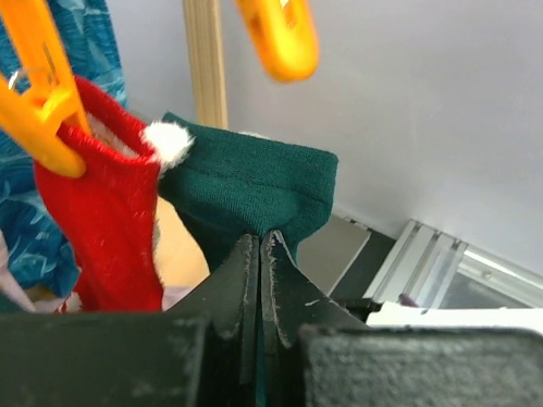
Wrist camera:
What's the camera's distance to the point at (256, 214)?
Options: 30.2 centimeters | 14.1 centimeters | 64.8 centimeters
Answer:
14.1 centimeters
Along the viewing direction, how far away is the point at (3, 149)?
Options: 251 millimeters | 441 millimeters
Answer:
441 millimeters
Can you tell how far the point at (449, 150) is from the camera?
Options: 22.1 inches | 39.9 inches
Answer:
22.1 inches
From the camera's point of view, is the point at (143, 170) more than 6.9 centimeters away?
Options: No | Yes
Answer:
Yes
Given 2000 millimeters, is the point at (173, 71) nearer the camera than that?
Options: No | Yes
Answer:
Yes
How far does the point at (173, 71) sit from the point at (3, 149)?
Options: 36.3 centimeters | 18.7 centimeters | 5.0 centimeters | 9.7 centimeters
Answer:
36.3 centimeters
